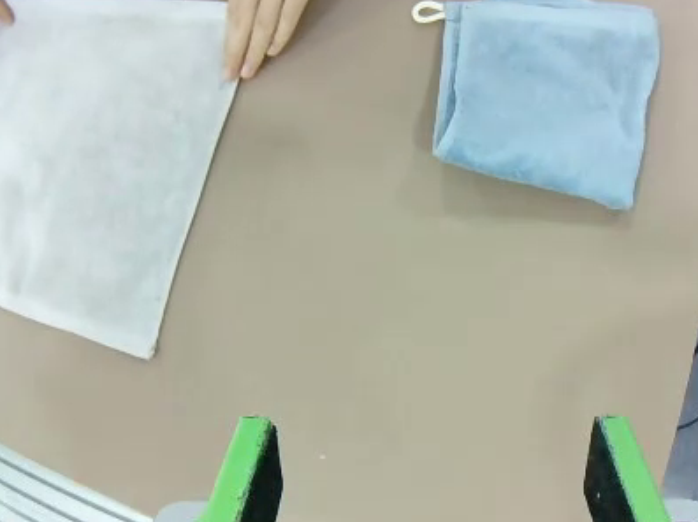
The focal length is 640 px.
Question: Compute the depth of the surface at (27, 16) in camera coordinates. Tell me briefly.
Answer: Depth: 650 mm.

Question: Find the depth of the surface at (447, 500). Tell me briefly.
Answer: Somewhere near 477 mm.

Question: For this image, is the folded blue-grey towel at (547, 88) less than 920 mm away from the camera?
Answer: Yes

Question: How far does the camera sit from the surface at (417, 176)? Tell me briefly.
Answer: Maybe 522 mm.

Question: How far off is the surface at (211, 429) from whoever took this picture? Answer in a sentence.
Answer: The camera is 528 mm from the surface at (211, 429).

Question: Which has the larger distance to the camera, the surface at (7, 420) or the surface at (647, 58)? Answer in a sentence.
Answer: The farther one is the surface at (7, 420).

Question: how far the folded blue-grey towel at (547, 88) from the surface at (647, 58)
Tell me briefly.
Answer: Close to 91 mm.

